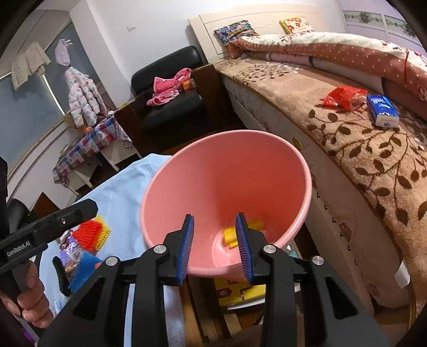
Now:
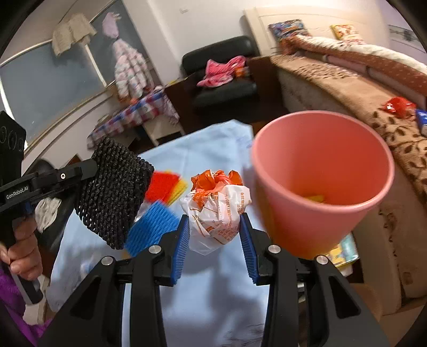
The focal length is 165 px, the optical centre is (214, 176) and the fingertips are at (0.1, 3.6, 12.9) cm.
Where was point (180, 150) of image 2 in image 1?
[108, 192]
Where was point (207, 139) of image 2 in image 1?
[127, 179]
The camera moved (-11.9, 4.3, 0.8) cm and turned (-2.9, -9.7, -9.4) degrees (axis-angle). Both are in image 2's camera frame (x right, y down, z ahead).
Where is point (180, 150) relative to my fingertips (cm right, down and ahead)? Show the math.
In image 1: (108, 192)
Lens distortion: too large to triangulate
Depth ≈ 36.7 cm
Right of the camera = (x - centre x) · depth / focal length = (180 - 214) · 36.7 / 165 = -7.6 cm
Down from the camera = (y - centre y) · depth / focal length = (150 - 176) · 36.7 / 165 = -5.8 cm
Offset = (right, down, depth) - fingertips = (-7.6, -5.8, 36.7) - (0.1, 3.6, 12.9) = (-7.7, -9.4, 23.8) cm
Would closing now pinch that exact spot? no
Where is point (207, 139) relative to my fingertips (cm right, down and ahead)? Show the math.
In image 1: (127, 179)
Lens distortion: too large to triangulate
Depth ≈ 35.5 cm
Right of the camera = (x - centre x) · depth / focal length = (207 - 214) · 35.5 / 165 = -1.5 cm
Down from the camera = (y - centre y) · depth / focal length = (139 - 176) · 35.5 / 165 = -8.0 cm
Offset = (right, down, depth) - fingertips = (-1.5, -8.0, 35.5) - (0.1, 3.6, 12.9) = (-1.6, -11.6, 22.6) cm
Would closing now pinch that exact spot? no
